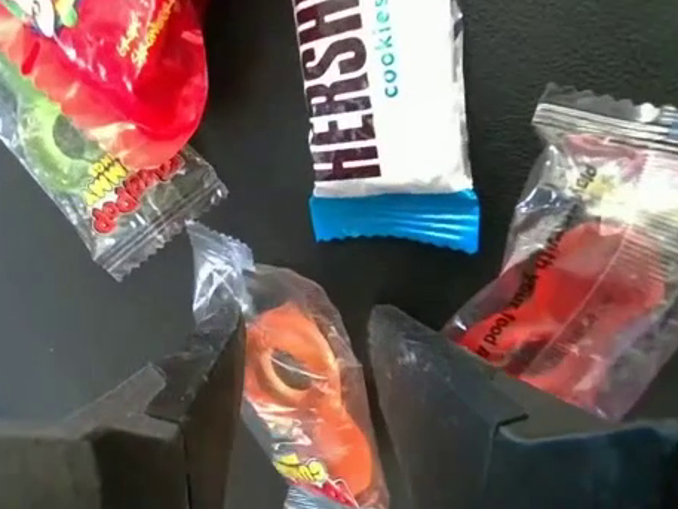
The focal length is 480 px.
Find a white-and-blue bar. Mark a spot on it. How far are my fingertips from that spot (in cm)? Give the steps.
Where the fingertips would meet: at (316, 330), depth ~ 11.0 cm
White-and-blue bar: at (380, 100), depth ~ 8.6 cm
Ahead = object depth - fingertip depth = 8.6 - 11.0 = -2.4 cm
Right of the fingertips ~ 0.9 cm
Down from the fingertips ~ -4.5 cm
Distance = sqrt(ahead**2 + right**2 + down**2) = sqrt((-2.4)**2 + 0.9**2 + (-4.5)**2) = 5.2 cm
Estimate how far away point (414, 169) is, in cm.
8.8
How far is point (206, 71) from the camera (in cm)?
9.5
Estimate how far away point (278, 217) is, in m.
0.11
